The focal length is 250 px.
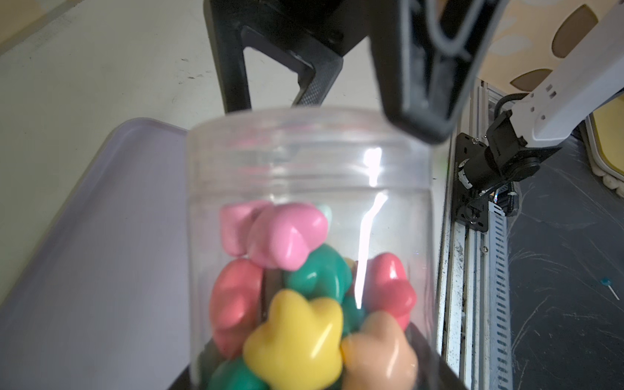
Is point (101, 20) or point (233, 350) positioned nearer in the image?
point (233, 350)

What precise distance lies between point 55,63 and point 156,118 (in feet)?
0.524

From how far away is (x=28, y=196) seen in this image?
0.997ft

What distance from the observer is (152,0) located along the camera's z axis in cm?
46.5

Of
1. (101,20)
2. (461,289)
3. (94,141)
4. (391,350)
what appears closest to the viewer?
(391,350)

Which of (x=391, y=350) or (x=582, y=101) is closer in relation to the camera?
(x=391, y=350)

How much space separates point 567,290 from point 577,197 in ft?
0.752

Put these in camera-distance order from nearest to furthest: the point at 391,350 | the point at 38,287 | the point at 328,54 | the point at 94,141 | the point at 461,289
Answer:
the point at 391,350
the point at 328,54
the point at 38,287
the point at 94,141
the point at 461,289

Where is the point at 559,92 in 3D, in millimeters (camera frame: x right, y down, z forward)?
(298, -115, 289)

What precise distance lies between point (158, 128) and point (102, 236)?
0.152 m

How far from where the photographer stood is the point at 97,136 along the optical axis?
0.349 metres

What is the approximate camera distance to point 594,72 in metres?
0.255

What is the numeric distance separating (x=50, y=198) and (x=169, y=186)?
0.126 metres

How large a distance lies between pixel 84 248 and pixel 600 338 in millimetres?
781

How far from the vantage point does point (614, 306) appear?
17.43 inches

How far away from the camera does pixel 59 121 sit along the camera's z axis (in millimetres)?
345

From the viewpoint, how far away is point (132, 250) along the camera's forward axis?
304 mm

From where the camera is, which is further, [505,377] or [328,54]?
[505,377]

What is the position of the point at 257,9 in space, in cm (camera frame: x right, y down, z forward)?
(-2.4, -7.9, 11.4)

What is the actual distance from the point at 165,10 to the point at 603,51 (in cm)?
63.0

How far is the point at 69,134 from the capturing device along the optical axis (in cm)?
34.2

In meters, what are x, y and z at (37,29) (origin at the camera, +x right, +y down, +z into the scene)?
(-0.417, -0.236, 0.397)

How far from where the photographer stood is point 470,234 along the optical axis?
429mm
